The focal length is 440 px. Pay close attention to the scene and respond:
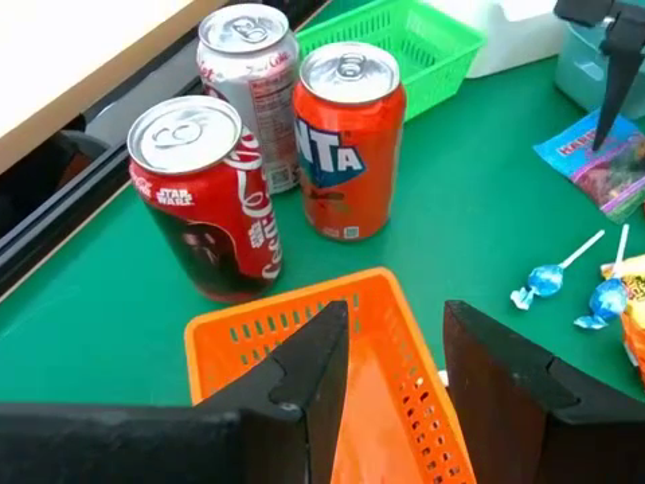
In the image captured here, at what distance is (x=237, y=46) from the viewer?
0.26m

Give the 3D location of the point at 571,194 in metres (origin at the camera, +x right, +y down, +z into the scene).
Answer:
(0.199, -0.038, 0.337)

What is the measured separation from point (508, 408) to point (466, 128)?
1.170 feet

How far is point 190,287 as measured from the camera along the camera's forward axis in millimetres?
304

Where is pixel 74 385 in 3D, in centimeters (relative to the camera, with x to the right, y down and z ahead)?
(-15.1, 8.7, 26.9)

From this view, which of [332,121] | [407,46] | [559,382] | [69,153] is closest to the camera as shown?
[559,382]

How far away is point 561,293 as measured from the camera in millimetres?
287

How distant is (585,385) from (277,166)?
0.28m

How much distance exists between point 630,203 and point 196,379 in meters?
0.33

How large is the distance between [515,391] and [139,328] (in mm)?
271

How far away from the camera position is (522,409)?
0.209ft

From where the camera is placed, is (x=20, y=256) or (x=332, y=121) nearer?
(x=332, y=121)

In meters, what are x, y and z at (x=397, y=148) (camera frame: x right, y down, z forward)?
(0.045, -0.056, 0.261)

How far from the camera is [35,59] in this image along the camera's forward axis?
43.7 centimetres

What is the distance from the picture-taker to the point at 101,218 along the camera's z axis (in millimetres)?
342

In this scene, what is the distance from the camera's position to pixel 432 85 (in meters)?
0.37

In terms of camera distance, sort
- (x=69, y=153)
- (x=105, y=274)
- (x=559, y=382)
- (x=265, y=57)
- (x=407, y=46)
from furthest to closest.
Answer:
1. (x=69, y=153)
2. (x=407, y=46)
3. (x=105, y=274)
4. (x=265, y=57)
5. (x=559, y=382)

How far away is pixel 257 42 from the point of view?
0.26 m

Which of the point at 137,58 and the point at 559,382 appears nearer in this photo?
the point at 559,382

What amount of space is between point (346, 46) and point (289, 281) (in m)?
0.15

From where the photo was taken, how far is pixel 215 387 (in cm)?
22.8

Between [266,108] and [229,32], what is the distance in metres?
0.05

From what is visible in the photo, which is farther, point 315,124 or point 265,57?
point 265,57
